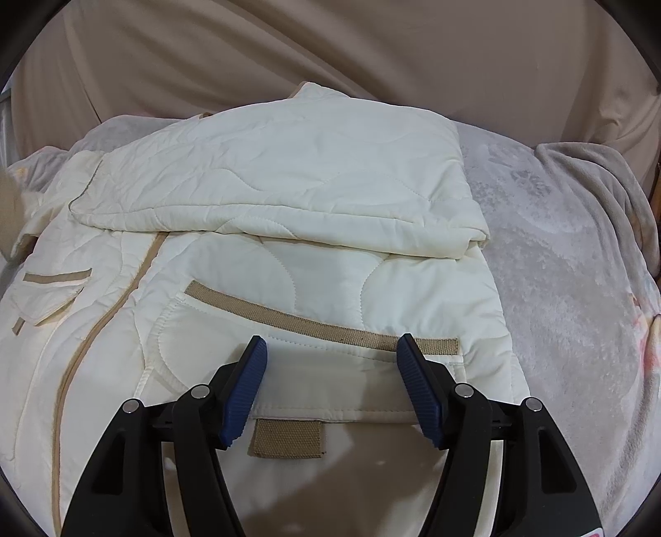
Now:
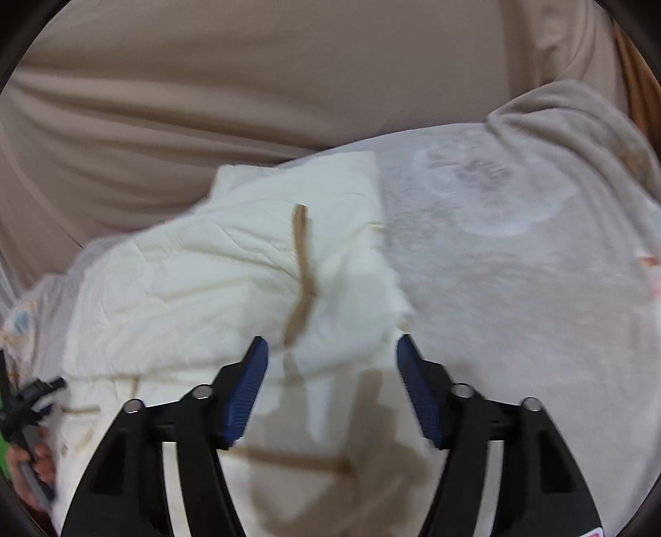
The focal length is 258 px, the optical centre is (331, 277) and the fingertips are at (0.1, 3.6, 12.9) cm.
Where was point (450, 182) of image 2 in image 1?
[505, 176]
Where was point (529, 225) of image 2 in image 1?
[559, 230]
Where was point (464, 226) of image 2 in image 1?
[516, 209]
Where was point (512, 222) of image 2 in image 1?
[548, 223]
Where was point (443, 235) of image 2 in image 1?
[503, 208]
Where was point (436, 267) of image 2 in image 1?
[498, 225]
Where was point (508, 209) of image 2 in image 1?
[546, 213]
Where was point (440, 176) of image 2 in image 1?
[497, 169]
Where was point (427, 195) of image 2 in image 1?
[488, 177]
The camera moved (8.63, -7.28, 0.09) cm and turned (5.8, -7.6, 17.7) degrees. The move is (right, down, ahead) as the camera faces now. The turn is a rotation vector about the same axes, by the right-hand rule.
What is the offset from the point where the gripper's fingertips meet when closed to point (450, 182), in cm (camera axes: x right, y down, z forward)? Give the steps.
In image 1: (505, 176)
Lens distortion: too large to triangulate
Depth by eye ≈ 25.0 cm
Right of the camera ≈ 13.3 cm
Down from the camera ≈ -10.6 cm
Offset = (right, down, depth) - fingertips = (13.3, -10.6, 25.0) - (0.1, 3.6, 12.9) = (13.2, -14.2, 12.1) cm
Between the fingers? no
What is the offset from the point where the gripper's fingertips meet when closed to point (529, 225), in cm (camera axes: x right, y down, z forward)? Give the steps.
In image 1: (559, 230)
Lens distortion: too large to triangulate
Depth by eye ≈ 18.5 cm
Right of the camera ≈ 18.5 cm
Down from the camera ≈ -4.9 cm
Offset = (right, down, depth) - fingertips = (18.5, -4.9, 18.5) - (0.1, 3.6, 12.9) = (18.4, -8.5, 5.6) cm
Between the fingers? no
